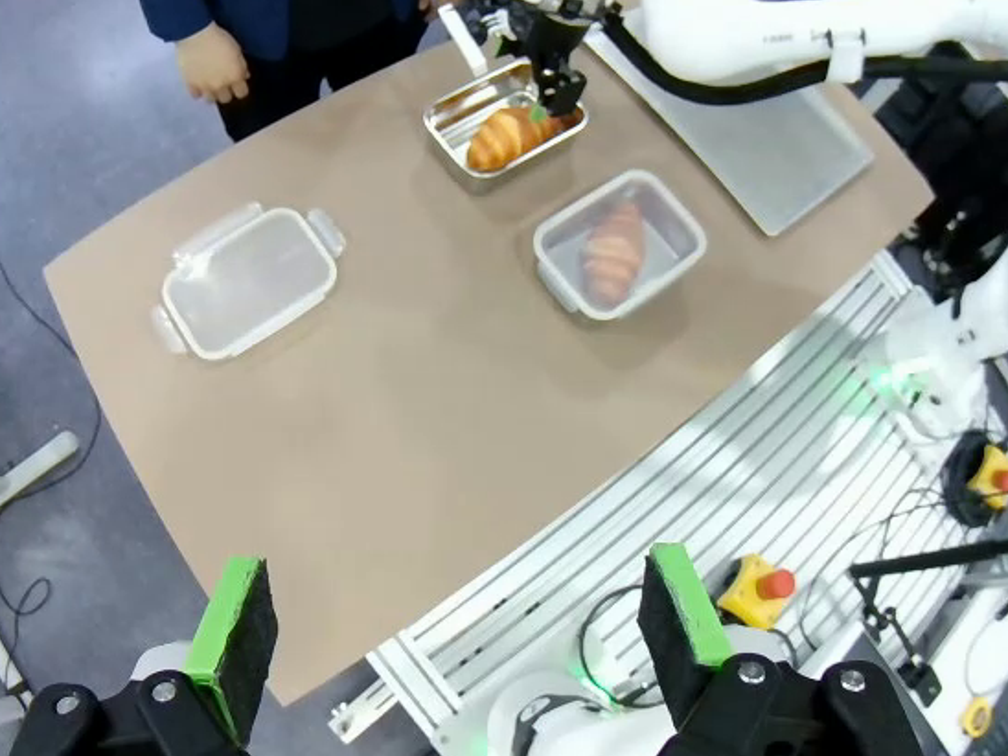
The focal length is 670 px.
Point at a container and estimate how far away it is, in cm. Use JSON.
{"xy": [675, 243], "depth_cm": 77.5}
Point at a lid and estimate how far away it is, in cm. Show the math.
Location: (260, 267)
Opposite edges: (162, 328), (332, 224)
Size in the image = √((332 - 162)² + (328 - 224)²) = 199 px
Actual size ≈ 23.0 cm
Depth = focal length × actual size / size in the image = 670 × 23.0 / 199 = 77.4 cm
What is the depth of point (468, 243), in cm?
77.0
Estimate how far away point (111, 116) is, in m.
1.791
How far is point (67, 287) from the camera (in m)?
0.717
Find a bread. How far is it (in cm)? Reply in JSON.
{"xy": [615, 249], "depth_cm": 73.9}
